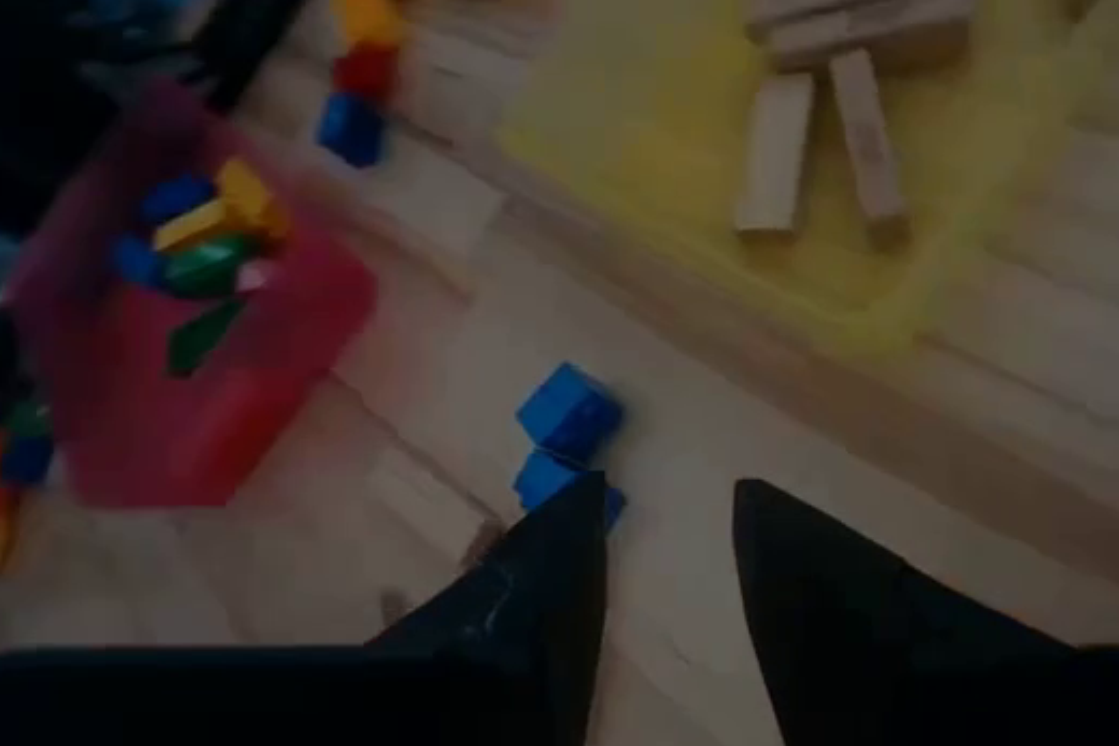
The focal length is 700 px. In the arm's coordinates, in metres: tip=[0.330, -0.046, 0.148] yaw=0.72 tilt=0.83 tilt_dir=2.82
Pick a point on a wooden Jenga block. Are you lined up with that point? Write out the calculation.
Wooden Jenga block: at (851, 65)
Spot straight below the gripper: (865, 564)
Error right in the image ~ 0.020 m
Error up in the image ~ 0.188 m
Image right, in the arm's axes = (cos(yaw), sin(yaw)) = (cos(0.72), sin(0.72)) = (0.752, 0.659)
Image up, in the arm's axes = (-sin(yaw), cos(yaw)) = (-0.659, 0.752)
Move = error right * image right + error up * image up = 0.020 * (0.752, 0.659) + 0.188 * (-0.659, 0.752) = (-0.109, 0.155) m
Goal = tip + move = (0.330, -0.046) + (-0.109, 0.155) = (0.221, 0.109) m
Distance to move = sqrt((-0.109)**2 + 0.155**2) = 0.189 m
Lined up (within 0.02 m)? 0.189 >= 0.02, so no
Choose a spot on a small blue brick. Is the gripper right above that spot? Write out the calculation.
Small blue brick: at (569, 415)
Spot straight below the gripper: (865, 564)
Error right in the image ~ -0.100 m
Error up in the image ~ 0.059 m
Image right, in the arm's axes = (cos(yaw), sin(yaw)) = (cos(0.72), sin(0.72)) = (0.752, 0.659)
Image up, in the arm's axes = (-sin(yaw), cos(yaw)) = (-0.659, 0.752)
Move = error right * image right + error up * image up = -0.100 * (0.752, 0.659) + 0.059 * (-0.659, 0.752) = (-0.114, -0.022) m
Goal = tip + move = (0.330, -0.046) + (-0.114, -0.022) = (0.216, -0.068) m
Distance to move = sqrt((-0.114)**2 + (-0.022)**2) = 0.116 m
Lined up (within 0.02 m)? 0.116 >= 0.02, so no
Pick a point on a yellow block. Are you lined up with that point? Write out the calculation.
Yellow block: at (373, 22)
Spot straight below the gripper: (865, 564)
Error right in the image ~ -0.259 m
Error up in the image ~ 0.343 m
Image right, in the arm's axes = (cos(yaw), sin(yaw)) = (cos(0.72), sin(0.72)) = (0.752, 0.659)
Image up, in the arm's axes = (-sin(yaw), cos(yaw)) = (-0.659, 0.752)
Move = error right * image right + error up * image up = -0.259 * (0.752, 0.659) + 0.343 * (-0.659, 0.752) = (-0.421, 0.087) m
Goal = tip + move = (0.330, -0.046) + (-0.421, 0.087) = (-0.091, 0.041) m
Distance to move = sqrt((-0.421)**2 + 0.087**2) = 0.430 m
Lined up (within 0.02 m)? 0.430 >= 0.02, so no
